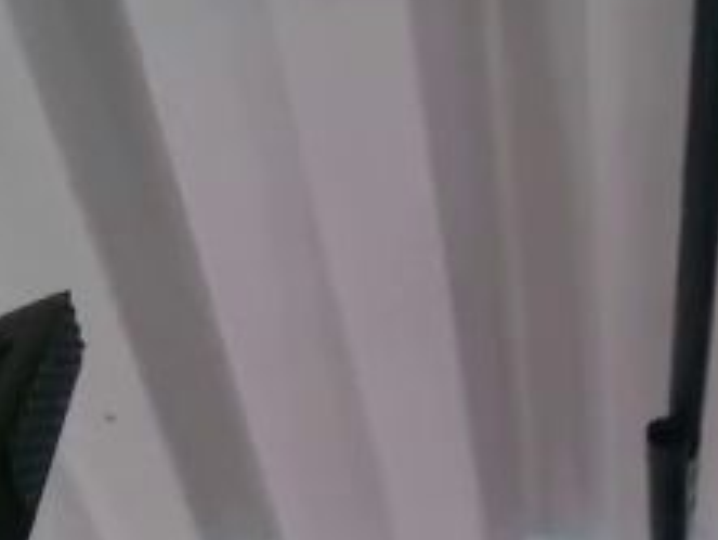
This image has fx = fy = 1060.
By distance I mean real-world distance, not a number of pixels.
**distance the spot at pixel 134,73 and the spot at pixel 277,239
No need to be exact.**
20 cm

**Is it more than 200 cm from the camera to the spot at pixel 433,239?**
No

**How far from the spot at pixel 365,203 is the spot at pixel 433,239? No need to be exact.**
7 cm

